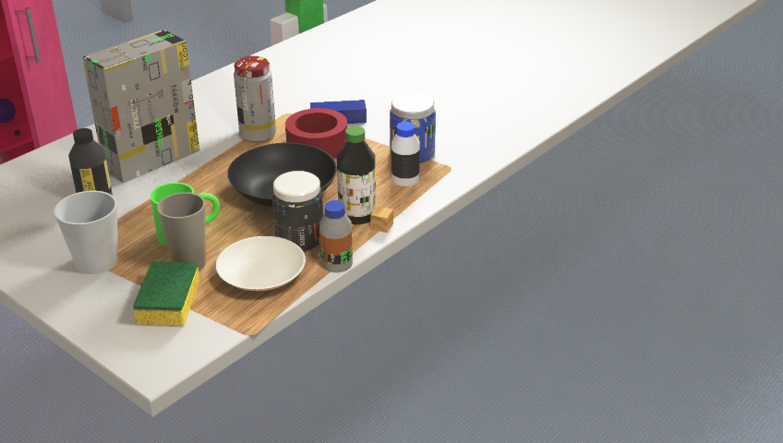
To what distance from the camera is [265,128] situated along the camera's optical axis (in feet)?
6.13

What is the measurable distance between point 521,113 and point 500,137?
0.337 feet

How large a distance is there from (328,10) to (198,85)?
7.051 ft

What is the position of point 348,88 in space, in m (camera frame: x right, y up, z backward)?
(-0.085, 0.265, -2.064)

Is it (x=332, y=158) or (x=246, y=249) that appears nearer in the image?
(x=246, y=249)

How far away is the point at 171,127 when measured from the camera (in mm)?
1796

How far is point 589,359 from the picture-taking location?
2.43m

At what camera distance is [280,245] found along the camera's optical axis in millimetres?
1591

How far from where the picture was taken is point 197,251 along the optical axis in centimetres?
154.1

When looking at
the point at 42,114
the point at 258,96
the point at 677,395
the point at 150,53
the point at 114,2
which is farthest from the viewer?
the point at 114,2

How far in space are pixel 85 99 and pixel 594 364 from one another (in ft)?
6.61

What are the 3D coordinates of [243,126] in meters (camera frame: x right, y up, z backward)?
(-0.266, 0.170, -1.870)

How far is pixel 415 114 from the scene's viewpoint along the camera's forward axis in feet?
5.79

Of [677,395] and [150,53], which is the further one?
[677,395]

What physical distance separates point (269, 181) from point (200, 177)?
0.12 metres

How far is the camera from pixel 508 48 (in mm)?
2214

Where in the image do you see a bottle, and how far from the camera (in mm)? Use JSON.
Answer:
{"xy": [335, 238], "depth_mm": 1526}

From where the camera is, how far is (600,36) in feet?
7.42
